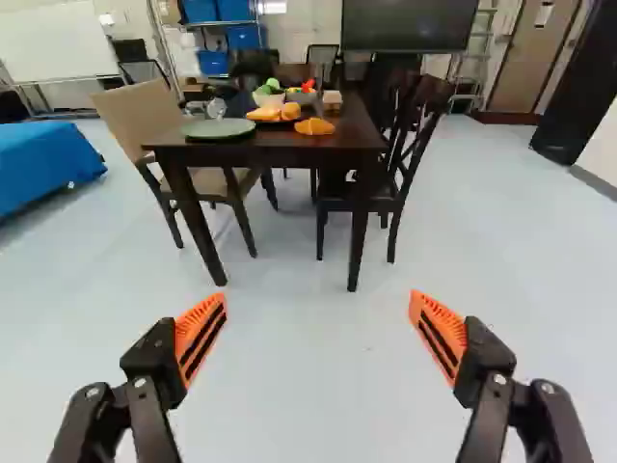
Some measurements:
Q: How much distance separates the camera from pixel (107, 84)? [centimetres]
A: Estimated at 398.9 cm.
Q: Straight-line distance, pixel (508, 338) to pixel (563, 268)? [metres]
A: That's roughly 0.709 m.
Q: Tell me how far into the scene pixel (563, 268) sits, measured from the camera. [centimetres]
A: Pixel (563, 268) sits about 129.3 cm away.
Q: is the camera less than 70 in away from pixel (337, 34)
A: No.
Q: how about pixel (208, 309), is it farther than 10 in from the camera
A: No.
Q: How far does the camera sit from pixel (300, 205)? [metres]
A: It's roughly 1.817 m from the lens.
